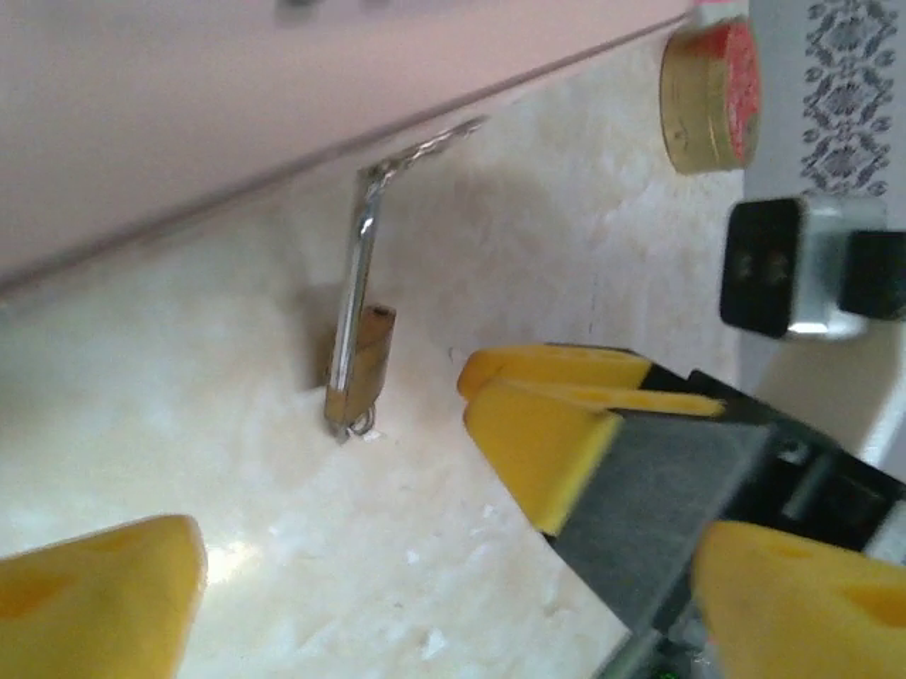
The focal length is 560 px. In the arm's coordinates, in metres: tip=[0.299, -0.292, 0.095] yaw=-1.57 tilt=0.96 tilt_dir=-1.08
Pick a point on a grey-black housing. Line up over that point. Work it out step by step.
Grey-black housing: at (666, 509)
Spot straight below the gripper: (197, 461)
Offset right in the image ≈ 0.060 m
Offset up in the image ≈ -0.007 m
Image right, in the arm's axes = (cos(yaw), sin(yaw)) = (cos(-1.57), sin(-1.57)) = (0.001, -1.000)
Image up, in the arm's axes = (-sin(yaw), cos(yaw)) = (1.000, 0.001)
Move = offset right · image right + offset up · image up = 0.060 · (0.001, -1.000) + (-0.007) · (1.000, 0.001) = (-0.007, -0.060) m
Target = tip + move = (0.299, -0.292) + (-0.007, -0.060) = (0.292, -0.352) m
Distance to move = √((-0.007)² + (-0.060)²) = 0.060 m
Lined up before moving (within 0.02 m)? 0.060 ≥ 0.02, so no
